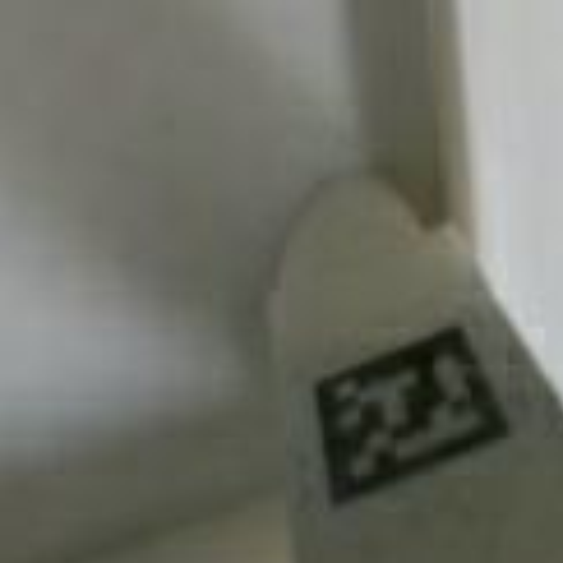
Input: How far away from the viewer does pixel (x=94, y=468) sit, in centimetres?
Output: About 15.3 centimetres
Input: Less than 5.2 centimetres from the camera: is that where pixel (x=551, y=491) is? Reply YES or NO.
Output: NO
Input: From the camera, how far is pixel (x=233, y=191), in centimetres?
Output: About 14.4 centimetres
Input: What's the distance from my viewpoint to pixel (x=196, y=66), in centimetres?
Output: About 14.0 centimetres
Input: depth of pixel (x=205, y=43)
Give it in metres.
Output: About 0.139 metres
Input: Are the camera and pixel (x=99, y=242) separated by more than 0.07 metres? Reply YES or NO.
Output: YES
